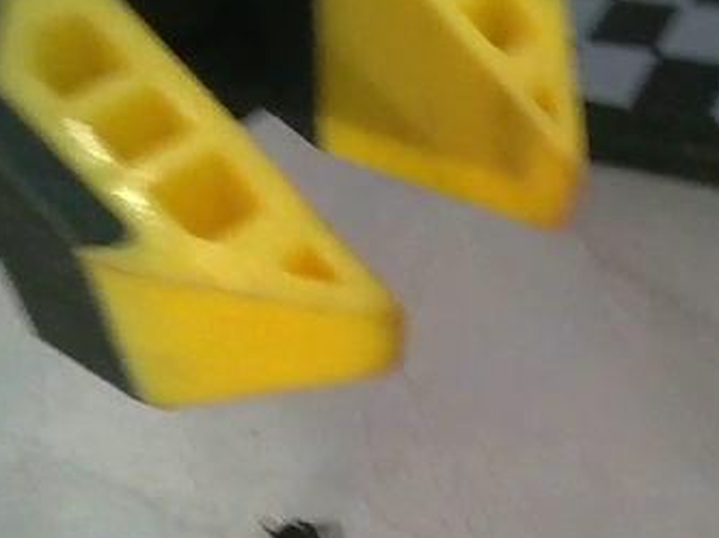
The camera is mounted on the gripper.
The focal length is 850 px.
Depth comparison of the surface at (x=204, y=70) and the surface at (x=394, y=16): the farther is the surface at (x=204, y=70).
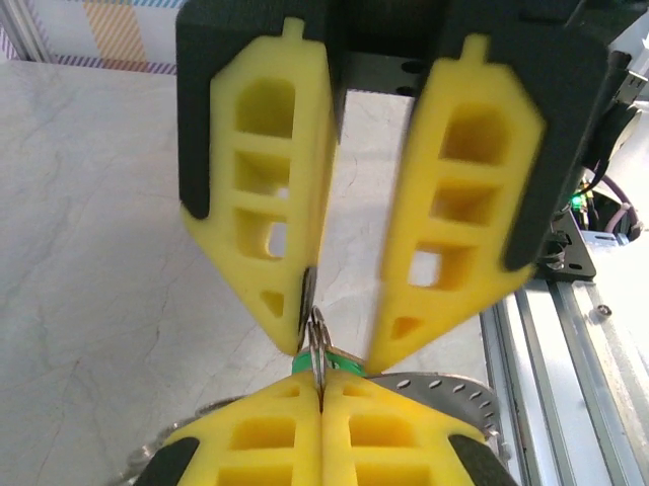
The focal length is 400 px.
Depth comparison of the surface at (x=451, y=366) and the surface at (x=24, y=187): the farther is the surface at (x=24, y=187).
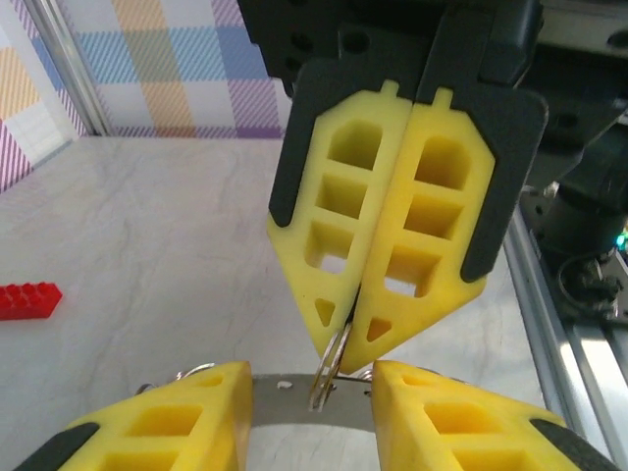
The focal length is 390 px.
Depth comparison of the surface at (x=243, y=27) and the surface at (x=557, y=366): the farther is the surface at (x=243, y=27).
